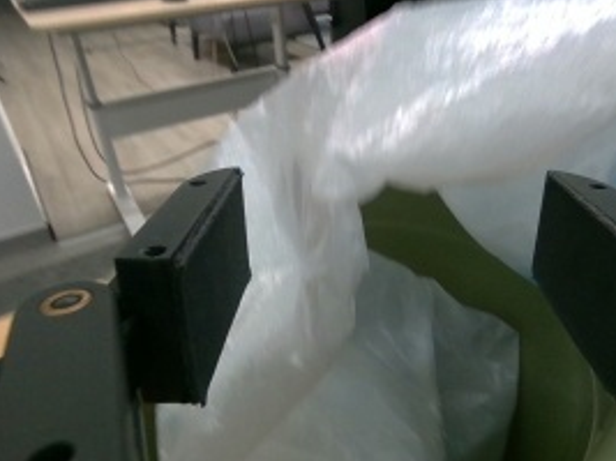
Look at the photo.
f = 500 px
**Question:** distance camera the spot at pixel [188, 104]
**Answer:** roughly 1.96 m

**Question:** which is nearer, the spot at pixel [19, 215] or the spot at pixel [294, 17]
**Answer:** the spot at pixel [19, 215]

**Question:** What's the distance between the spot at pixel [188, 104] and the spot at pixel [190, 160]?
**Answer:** roughly 0.39 m

